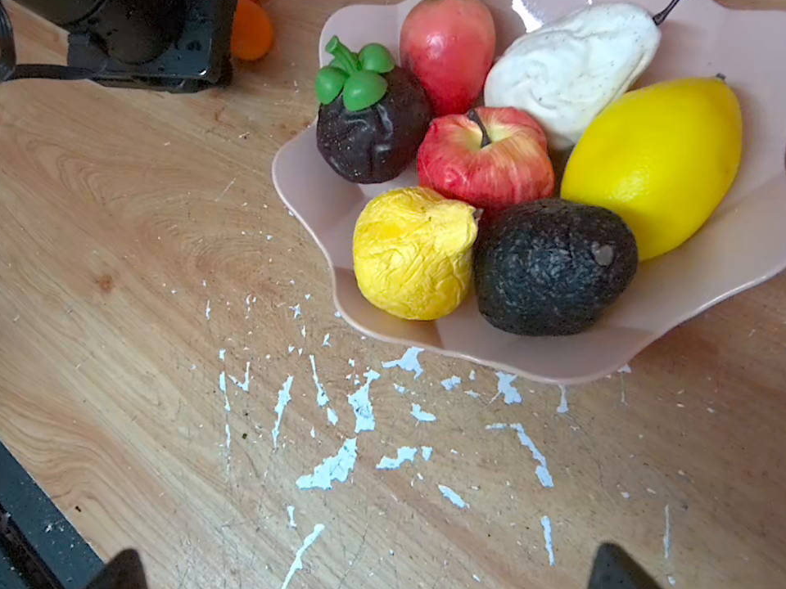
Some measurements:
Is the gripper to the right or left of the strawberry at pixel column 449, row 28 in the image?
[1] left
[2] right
[1] left
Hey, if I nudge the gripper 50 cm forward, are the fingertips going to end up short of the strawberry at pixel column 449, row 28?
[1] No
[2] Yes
[1] No
